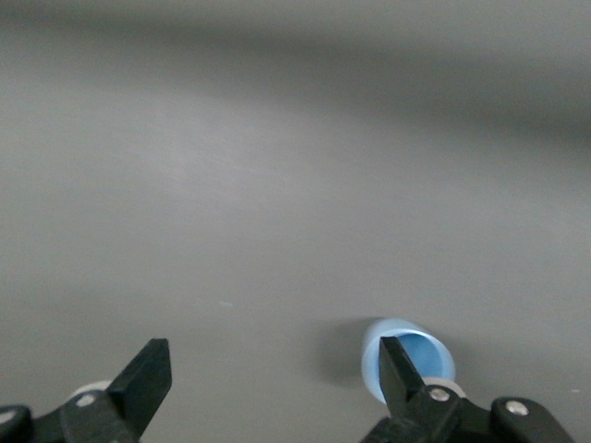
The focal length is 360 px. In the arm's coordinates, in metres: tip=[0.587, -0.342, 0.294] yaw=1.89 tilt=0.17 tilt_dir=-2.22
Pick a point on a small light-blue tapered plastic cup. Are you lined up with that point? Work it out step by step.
Small light-blue tapered plastic cup: at (431, 359)
Spot straight below the gripper: (314, 285)
Error right in the image ≈ 0.144 m
Error up in the image ≈ -0.093 m
Image right, in the arm's axes = (cos(yaw), sin(yaw)) = (cos(1.89), sin(1.89)) = (-0.314, 0.949)
Image up, in the arm's axes = (-sin(yaw), cos(yaw)) = (-0.949, -0.314)
Move = error right · image right + error up · image up = 0.144 · (-0.314, 0.949) + (-0.093) · (-0.949, -0.314) = (0.043, 0.166) m
Goal = tip + move = (0.587, -0.342) + (0.043, 0.166) = (0.630, -0.176) m
Length of the move = √(0.043² + 0.166²) = 0.171 m
Lined up (within 0.02 m)? 0.171 ≥ 0.02, so no
